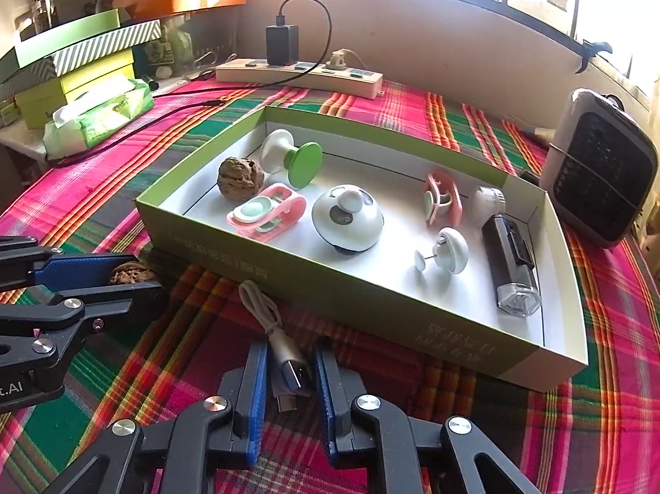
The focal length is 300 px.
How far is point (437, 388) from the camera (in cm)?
11.5
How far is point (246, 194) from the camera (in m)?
0.181
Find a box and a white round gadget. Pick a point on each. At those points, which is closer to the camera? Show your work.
Box: pixel (434, 312), depth ≈ 10.1 cm
White round gadget: pixel (347, 217), depth ≈ 15.4 cm
Comparison: 10.1 < 15.4
Closer to the camera: box
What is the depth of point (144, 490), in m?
0.056
